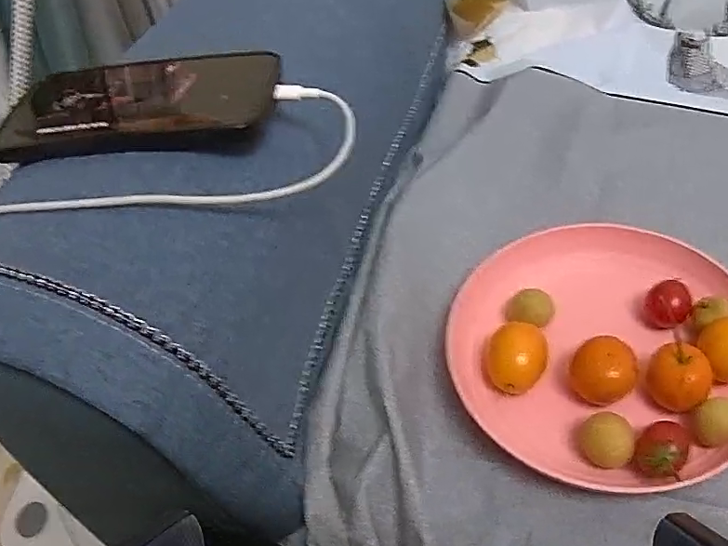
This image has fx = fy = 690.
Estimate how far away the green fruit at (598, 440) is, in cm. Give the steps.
Actual size: about 3.1 cm
Edges: (576, 440), (634, 440)
Size in pixels = 634 - 576 = 58 px
Distance = focal length * actual size / size in pixels = 690 * 3.1 / 58 = 36.9 cm
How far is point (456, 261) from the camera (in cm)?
45.1
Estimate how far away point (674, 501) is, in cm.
35.0
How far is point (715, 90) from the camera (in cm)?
59.8
